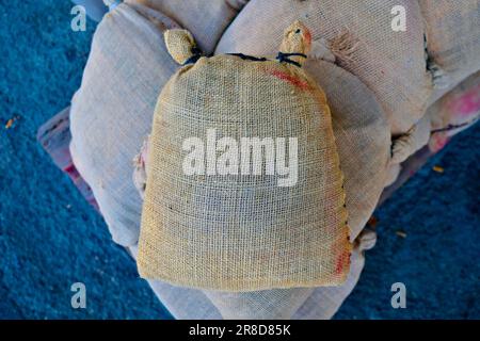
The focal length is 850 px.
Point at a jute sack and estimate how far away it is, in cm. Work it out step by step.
Location: (234, 197)
Endpoints: (236, 57), (251, 289)
Size in pixels = √((251 − 236)² + (289 − 57)²) = 232 px
True size ≈ 41.8 cm
Distance = focal length × true size ÷ size in pixels = 850 × 41.8 ÷ 232 = 153.1 cm
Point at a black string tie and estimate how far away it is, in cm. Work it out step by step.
Location: (288, 60)
Endpoints: (276, 57), (306, 57)
Size in pixels = 306 − 276 = 30 px
True size ≈ 5.5 cm
Distance = focal length × true size ÷ size in pixels = 850 × 5.5 ÷ 30 = 155.8 cm
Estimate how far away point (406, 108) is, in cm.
187.2
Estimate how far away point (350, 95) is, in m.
1.773
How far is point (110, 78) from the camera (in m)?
1.898
